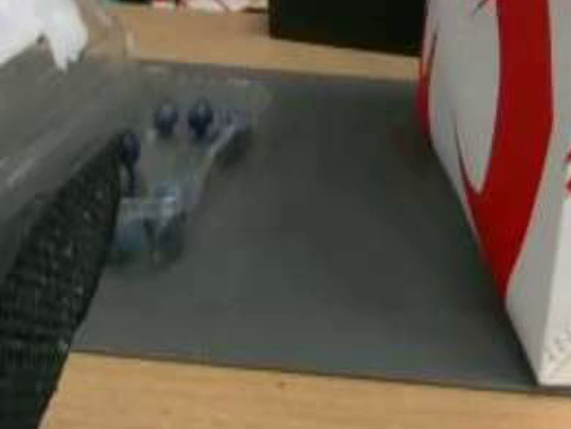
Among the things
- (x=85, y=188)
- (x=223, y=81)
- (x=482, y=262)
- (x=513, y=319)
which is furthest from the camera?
(x=223, y=81)

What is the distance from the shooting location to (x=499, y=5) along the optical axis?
0.315 meters

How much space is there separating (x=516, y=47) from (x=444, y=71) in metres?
0.101

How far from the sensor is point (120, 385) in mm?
307

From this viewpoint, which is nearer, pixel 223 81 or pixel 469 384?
pixel 469 384

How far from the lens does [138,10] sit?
2.865ft

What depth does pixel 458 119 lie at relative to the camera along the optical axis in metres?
0.382

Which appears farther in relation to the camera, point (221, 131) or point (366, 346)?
point (221, 131)

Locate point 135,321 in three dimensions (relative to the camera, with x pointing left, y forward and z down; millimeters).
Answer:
(68, 341, 36)

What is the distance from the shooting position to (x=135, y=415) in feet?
0.958

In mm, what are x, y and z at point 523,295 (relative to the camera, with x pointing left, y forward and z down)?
(-104, 306, 26)

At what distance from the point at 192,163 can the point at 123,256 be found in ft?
0.313

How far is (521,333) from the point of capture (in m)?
0.312

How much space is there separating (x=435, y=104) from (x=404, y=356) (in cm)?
16.8

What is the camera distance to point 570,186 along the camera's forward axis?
0.267 m

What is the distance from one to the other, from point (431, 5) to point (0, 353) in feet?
1.297

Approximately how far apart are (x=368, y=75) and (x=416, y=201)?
0.813 feet

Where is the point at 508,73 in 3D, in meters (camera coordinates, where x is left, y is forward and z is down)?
(-0.102, 0.314, -0.048)

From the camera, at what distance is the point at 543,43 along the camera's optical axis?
0.916 feet

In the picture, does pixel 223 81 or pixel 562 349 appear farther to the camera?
pixel 223 81

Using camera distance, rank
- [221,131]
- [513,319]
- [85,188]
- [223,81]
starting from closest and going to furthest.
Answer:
[85,188] → [513,319] → [221,131] → [223,81]

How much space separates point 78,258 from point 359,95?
0.533 m

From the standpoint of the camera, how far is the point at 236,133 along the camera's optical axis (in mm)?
530
